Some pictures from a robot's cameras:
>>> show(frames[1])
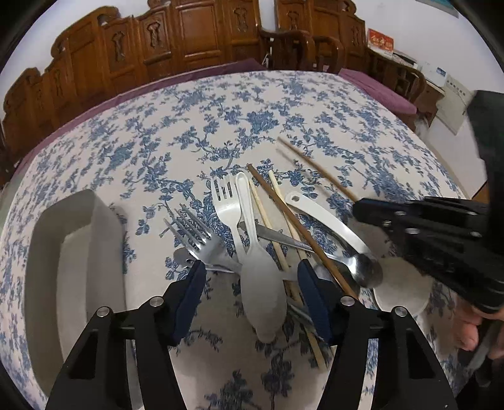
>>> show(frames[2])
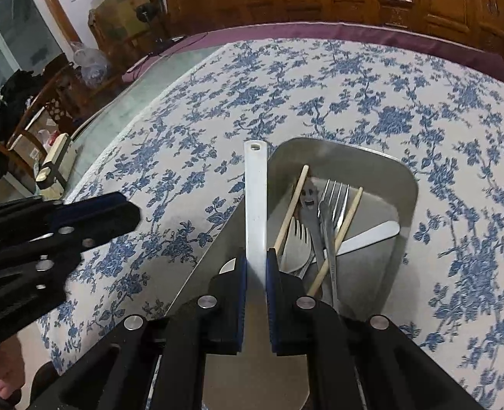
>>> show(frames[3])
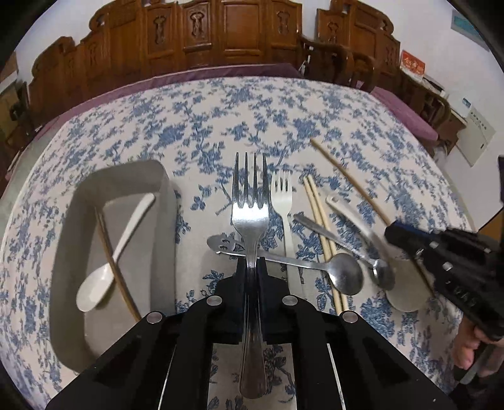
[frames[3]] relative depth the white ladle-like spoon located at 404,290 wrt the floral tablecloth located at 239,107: -17.4 cm
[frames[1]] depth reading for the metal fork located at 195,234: 17.3 cm
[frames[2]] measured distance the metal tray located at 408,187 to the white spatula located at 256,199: 12.3 cm
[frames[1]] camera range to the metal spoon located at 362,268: 14.2 cm
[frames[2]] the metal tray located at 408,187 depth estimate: 15.4 cm
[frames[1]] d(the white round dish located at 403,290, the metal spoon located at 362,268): 6.1 cm
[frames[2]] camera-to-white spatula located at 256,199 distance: 12.4 cm
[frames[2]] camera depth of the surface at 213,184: 27.1 cm
